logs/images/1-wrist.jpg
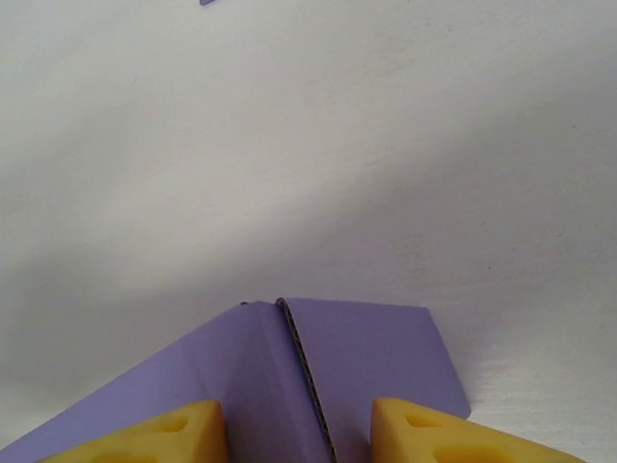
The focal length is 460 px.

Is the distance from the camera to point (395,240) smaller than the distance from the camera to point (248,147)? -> yep
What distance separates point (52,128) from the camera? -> That's 30.7 cm.
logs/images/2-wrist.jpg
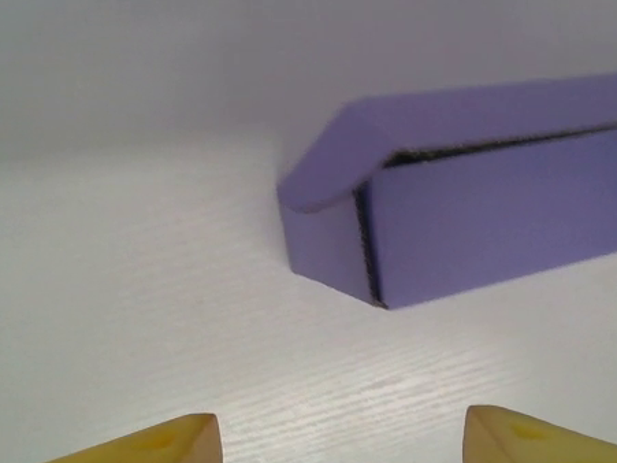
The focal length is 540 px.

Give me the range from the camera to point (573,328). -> Roughly 29.1 cm from the viewpoint.
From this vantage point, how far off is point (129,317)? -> Roughly 22.4 cm.
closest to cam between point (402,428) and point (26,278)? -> Point (26,278) is closer to the camera.
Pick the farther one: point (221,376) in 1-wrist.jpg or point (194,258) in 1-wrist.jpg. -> My answer is point (194,258) in 1-wrist.jpg.
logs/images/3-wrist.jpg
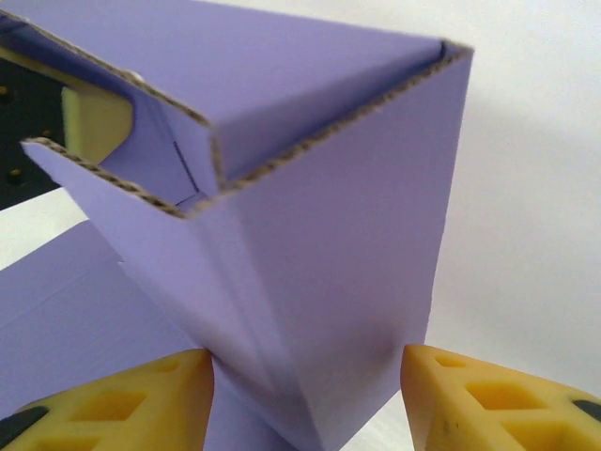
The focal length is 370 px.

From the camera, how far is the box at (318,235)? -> Close to 5.8 cm.
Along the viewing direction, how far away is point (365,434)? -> The depth is 22.0 cm.
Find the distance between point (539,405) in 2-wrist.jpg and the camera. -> Somewhere near 28.6 cm.
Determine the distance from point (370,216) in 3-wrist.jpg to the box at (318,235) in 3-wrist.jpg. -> I'd say 1.2 cm.
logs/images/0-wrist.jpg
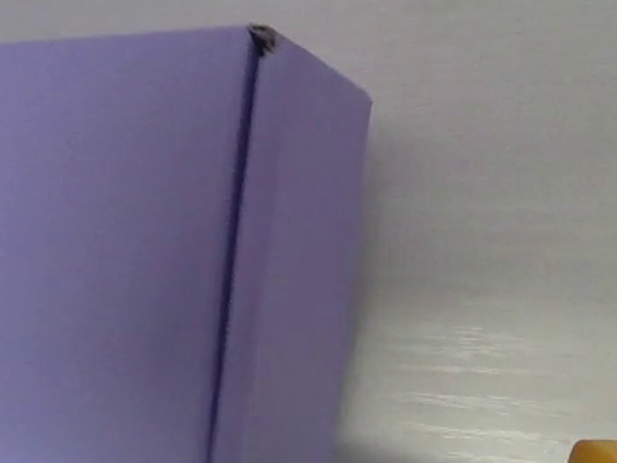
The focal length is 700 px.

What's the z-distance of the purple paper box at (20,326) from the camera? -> The depth is 12.3 cm.
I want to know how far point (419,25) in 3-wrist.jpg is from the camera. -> It's roughly 30.5 cm from the lens.
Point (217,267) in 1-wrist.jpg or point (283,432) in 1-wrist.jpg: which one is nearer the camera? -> Point (283,432) in 1-wrist.jpg is closest.
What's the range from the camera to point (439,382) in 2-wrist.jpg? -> Close to 26.8 cm.
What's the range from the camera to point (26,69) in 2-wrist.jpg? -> Maybe 21.0 cm.
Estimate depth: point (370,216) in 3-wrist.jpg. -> It's about 6.5 cm away.
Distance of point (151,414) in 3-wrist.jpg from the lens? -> Depth: 6.3 cm.
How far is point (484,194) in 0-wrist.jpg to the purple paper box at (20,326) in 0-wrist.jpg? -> Just about 9.3 cm.
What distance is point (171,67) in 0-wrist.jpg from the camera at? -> It's about 10.7 cm away.
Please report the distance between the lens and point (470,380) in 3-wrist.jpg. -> Roughly 7.2 cm from the viewpoint.
